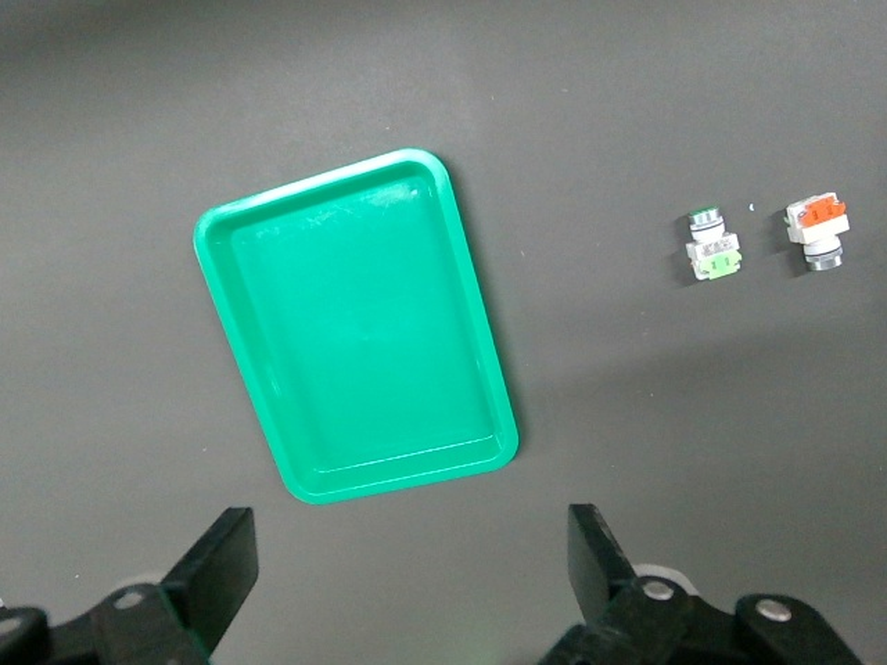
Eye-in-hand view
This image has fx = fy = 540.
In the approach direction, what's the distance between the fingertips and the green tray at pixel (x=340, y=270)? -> ~394mm.
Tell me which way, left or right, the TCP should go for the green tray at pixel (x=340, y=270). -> Left.
